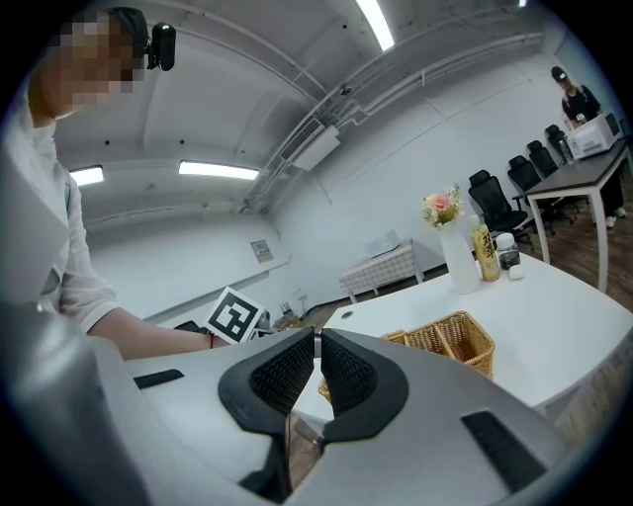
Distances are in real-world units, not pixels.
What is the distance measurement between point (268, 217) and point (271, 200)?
19.17 inches

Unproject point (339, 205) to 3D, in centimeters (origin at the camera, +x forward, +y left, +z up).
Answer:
(280.1, -40.8, 94.6)

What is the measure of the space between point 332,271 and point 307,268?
26.95 inches

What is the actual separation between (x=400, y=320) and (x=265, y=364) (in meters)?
0.512

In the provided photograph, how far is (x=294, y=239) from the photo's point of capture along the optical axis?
3.585 meters

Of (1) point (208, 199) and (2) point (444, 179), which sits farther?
(1) point (208, 199)

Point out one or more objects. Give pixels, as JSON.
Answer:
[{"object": "basket", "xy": [455, 341]}]

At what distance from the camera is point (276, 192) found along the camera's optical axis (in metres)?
3.509

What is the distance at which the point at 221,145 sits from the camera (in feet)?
5.927

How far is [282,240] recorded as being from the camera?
3.795 meters

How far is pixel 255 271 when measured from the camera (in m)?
2.999

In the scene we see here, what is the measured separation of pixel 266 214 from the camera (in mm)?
3840

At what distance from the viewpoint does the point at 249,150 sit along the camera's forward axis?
219.8 centimetres

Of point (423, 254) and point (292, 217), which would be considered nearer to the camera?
point (423, 254)

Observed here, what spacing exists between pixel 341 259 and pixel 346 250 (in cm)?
22.0

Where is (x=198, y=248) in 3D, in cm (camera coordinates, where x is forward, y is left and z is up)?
(227.4, 216.4, 9.7)

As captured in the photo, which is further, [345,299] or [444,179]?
[345,299]

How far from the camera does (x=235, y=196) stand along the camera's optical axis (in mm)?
2870
